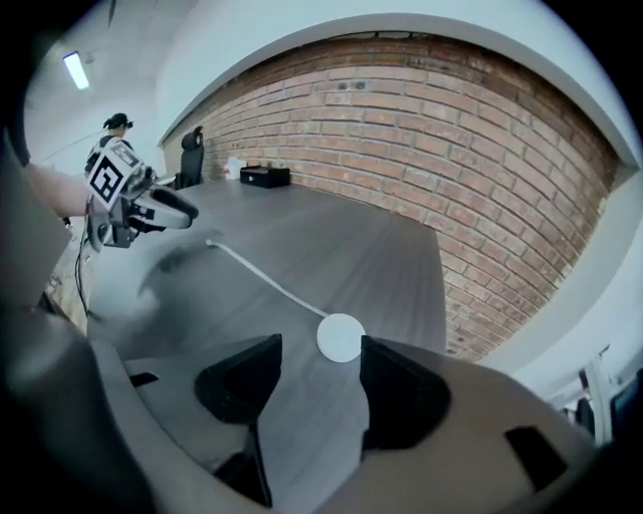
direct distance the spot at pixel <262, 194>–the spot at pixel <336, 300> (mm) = 540
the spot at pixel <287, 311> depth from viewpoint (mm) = 180
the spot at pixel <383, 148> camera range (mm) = 450
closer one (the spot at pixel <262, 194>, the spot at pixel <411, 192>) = spot at pixel <411, 192>
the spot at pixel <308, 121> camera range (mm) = 529
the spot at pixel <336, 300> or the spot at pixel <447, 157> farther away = spot at pixel <447, 157>
